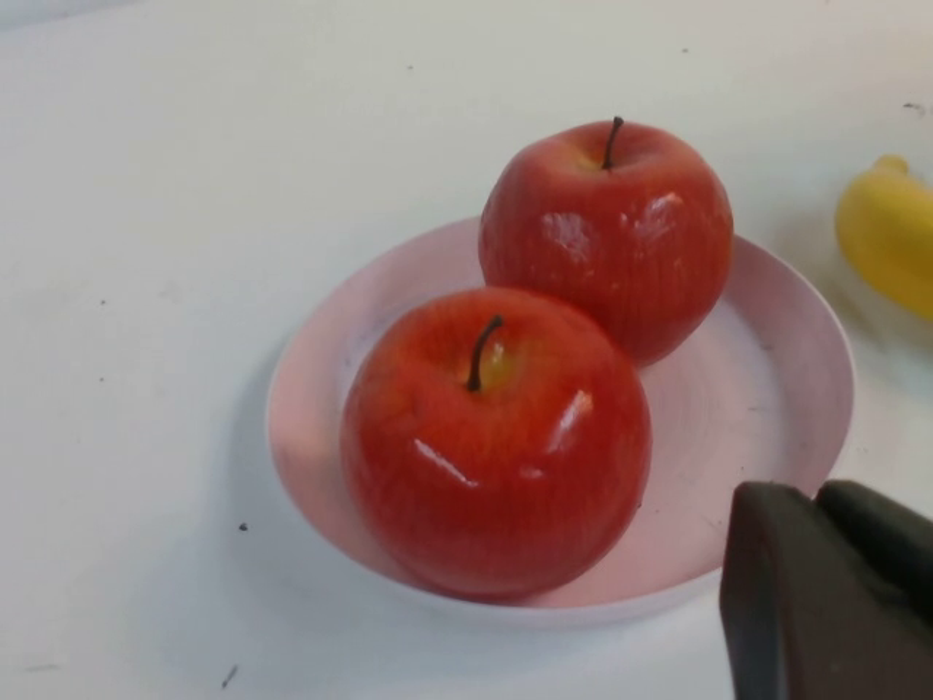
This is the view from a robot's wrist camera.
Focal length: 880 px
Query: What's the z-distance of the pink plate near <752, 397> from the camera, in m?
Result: around 0.290 metres
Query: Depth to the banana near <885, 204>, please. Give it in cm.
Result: around 30.8 centimetres
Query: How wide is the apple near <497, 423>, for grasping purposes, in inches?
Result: around 3.2 inches
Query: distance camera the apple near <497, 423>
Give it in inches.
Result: around 8.2 inches
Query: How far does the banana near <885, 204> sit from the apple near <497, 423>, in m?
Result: around 0.184 metres
